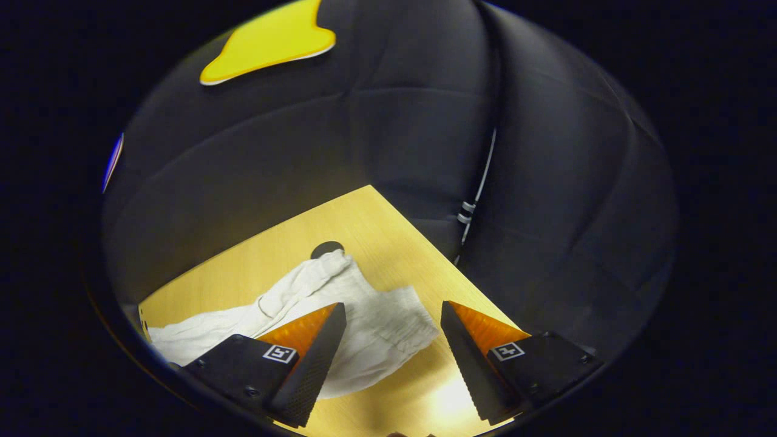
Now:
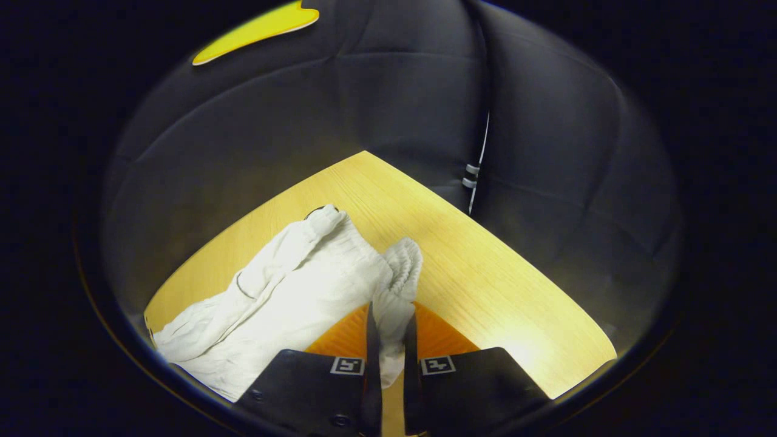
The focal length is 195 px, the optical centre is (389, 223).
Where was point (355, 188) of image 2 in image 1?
[357, 225]
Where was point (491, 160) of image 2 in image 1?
[486, 201]
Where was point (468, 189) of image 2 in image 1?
[463, 224]
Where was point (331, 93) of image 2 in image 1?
[342, 131]
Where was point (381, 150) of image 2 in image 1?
[384, 186]
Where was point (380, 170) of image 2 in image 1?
[378, 206]
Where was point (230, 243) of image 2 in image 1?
[238, 260]
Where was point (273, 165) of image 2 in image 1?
[283, 194]
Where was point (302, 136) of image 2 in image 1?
[312, 170]
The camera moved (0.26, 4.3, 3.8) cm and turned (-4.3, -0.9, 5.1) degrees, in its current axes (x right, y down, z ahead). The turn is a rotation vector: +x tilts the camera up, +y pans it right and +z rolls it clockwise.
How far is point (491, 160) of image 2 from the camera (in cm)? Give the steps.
In image 1: (486, 201)
Lens distortion: too large to triangulate
Estimated depth ≈ 34.6 cm
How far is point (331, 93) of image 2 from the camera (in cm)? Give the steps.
In image 1: (342, 131)
Lens distortion: too large to triangulate
Estimated depth ≈ 21.9 cm
